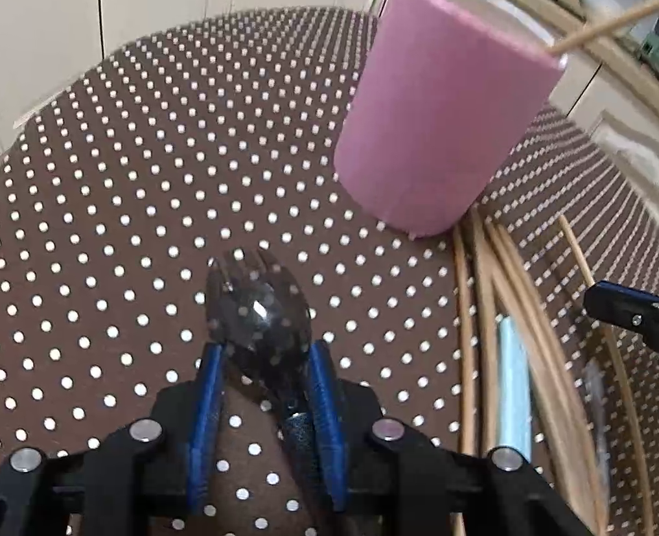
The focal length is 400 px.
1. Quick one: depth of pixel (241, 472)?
0.122 m
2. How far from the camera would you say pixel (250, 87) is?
0.232 m
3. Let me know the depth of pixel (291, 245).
0.177 m
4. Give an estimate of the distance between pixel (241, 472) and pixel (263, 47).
0.277 m
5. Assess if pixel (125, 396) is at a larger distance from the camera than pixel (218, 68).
no
